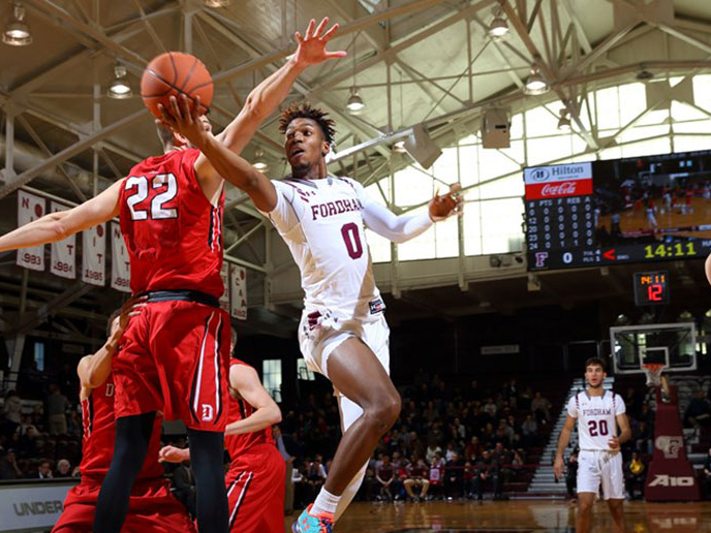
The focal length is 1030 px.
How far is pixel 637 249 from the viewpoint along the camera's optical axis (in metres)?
17.9

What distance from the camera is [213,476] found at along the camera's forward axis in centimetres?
367

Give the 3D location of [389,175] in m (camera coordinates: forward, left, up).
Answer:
(27.92, -0.91, 2.47)

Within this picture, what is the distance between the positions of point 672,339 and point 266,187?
16772 mm

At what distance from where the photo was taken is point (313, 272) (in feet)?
15.9

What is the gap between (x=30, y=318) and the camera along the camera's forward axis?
24514mm

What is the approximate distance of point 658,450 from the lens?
63.1ft

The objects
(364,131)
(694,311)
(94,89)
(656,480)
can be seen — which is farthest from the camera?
(694,311)

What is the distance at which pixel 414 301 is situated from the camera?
95.9 feet

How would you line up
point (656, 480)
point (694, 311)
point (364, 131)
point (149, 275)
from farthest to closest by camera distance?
point (694, 311), point (364, 131), point (656, 480), point (149, 275)

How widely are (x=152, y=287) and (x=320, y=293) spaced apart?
104 centimetres

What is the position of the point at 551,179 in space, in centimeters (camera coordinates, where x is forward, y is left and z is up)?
(1862, -352, 157)

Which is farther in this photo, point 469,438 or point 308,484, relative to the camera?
point 469,438

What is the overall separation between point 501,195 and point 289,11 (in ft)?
36.5

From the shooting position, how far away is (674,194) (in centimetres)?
1777

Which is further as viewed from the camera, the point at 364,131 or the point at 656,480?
the point at 364,131

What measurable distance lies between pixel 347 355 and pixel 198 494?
1.10 meters

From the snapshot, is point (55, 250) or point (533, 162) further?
point (533, 162)

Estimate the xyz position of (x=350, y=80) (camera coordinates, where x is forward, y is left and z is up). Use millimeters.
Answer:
(22566, 104, 4080)

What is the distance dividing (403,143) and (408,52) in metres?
3.27

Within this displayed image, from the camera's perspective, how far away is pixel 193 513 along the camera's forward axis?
211 inches

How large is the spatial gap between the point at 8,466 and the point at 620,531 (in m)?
10.8

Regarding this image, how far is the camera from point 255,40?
18.0 meters
